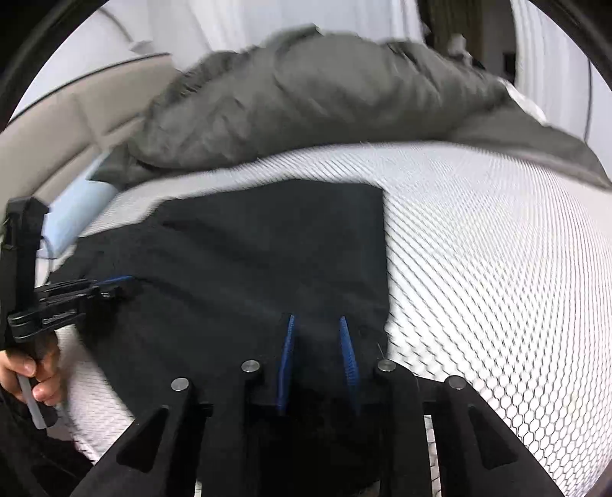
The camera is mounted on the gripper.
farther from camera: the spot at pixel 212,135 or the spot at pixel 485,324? spot at pixel 212,135
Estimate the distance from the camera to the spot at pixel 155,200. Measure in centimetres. 44.7
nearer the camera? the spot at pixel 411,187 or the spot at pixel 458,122 spot at pixel 411,187
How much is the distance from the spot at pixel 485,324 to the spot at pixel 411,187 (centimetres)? 21.5
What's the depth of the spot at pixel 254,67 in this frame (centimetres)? 40.7
